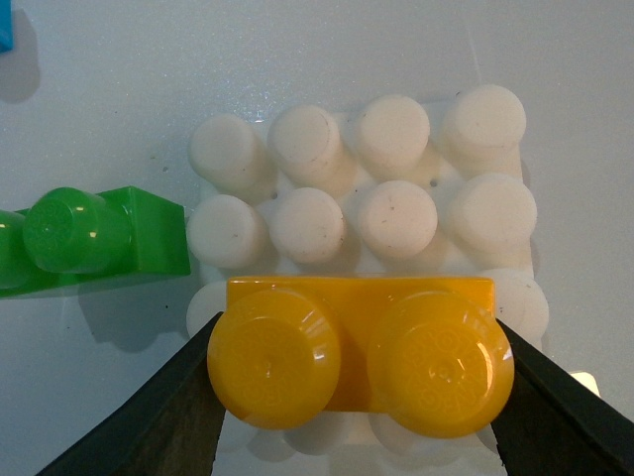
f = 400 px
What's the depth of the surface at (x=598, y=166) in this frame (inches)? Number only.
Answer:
5.9
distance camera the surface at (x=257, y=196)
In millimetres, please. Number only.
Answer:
148
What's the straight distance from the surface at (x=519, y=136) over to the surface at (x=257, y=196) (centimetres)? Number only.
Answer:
9.3
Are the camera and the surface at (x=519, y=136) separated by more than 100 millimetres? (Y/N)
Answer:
Y
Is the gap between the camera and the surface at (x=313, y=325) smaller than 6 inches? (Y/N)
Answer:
Y
